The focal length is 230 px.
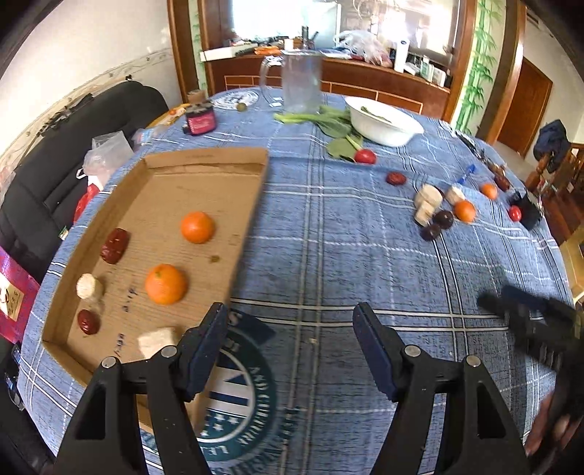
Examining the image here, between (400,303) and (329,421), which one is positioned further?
(400,303)

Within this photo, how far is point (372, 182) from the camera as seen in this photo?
0.933ft

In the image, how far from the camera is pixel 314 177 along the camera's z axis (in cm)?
28.6

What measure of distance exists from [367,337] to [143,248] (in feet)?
0.78

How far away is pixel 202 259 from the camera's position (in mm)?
207

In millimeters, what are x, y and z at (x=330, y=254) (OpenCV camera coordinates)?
(38, 8, 215)

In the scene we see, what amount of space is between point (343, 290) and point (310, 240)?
0.06 metres

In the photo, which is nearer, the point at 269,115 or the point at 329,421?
the point at 329,421

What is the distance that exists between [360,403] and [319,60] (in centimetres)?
49.0

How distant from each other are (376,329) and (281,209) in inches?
7.35

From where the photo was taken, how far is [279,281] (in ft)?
0.65

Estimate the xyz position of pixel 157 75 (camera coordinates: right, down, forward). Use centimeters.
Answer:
(-87.4, -111.4, 94.3)

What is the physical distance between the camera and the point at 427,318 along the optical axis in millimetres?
174

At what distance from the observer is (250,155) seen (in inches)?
10.35

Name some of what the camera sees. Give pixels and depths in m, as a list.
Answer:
- cardboard tray (204,183): 0.277 m

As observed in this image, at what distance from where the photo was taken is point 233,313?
7.08 inches

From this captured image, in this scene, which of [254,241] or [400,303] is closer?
[400,303]

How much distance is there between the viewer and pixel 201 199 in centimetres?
25.8
